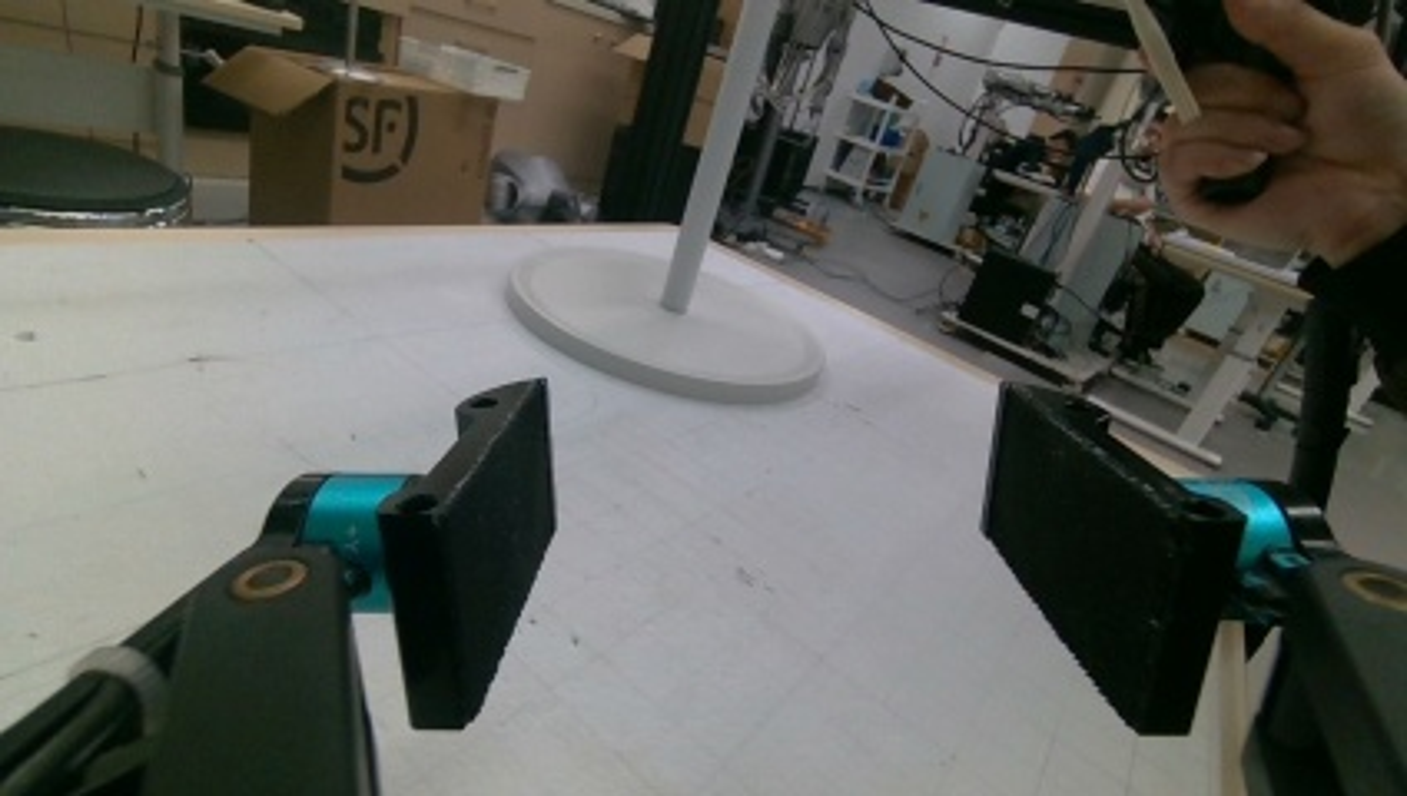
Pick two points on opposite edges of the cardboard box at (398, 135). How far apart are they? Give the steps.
Real size ≈ 55.8 cm
Opposite edges: (250, 135), (489, 135)
Apparent size = 489 − 250 = 239 px
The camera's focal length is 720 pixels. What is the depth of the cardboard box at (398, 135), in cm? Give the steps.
Distance from the camera = focal length × real size / apparent size = 720 × 55.8 / 239 = 168.1 cm
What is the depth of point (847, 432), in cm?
40.6
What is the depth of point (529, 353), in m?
0.378
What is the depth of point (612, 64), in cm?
321.2
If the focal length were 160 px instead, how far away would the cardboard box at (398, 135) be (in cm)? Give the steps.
Distance from the camera = focal length × real size / apparent size = 160 × 55.8 / 239 = 37.4 cm
